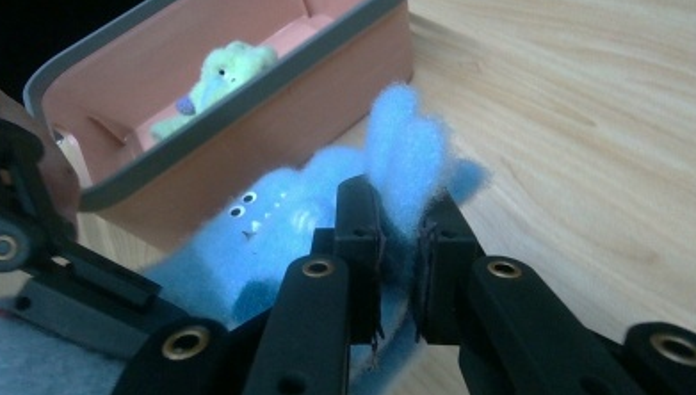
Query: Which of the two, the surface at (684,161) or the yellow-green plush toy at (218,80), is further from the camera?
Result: the yellow-green plush toy at (218,80)
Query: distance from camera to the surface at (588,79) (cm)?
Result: The camera is 26.8cm from the surface at (588,79).
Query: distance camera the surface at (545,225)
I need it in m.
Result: 0.219m.
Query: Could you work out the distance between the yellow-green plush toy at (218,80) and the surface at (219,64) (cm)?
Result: That's roughly 1.4cm.
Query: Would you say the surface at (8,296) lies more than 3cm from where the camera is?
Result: yep
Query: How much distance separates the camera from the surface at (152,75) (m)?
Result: The depth is 0.359m.
